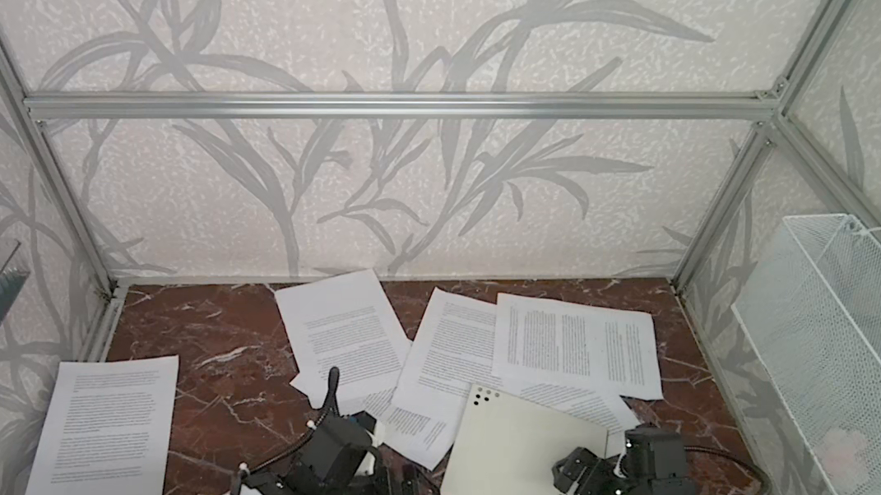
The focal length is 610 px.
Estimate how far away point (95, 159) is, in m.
1.05
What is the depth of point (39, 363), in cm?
104.8
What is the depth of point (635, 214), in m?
1.17
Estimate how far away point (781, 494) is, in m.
1.00
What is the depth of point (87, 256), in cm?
114.7
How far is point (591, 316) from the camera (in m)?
1.20
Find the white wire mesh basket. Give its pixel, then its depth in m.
(872, 408), 0.800 m
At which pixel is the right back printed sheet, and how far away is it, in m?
(612, 350), 1.138 m
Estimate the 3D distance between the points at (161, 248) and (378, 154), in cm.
47.9
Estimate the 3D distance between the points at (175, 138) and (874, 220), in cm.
103.6
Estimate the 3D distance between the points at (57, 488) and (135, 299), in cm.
41.1
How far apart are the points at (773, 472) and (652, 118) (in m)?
0.63
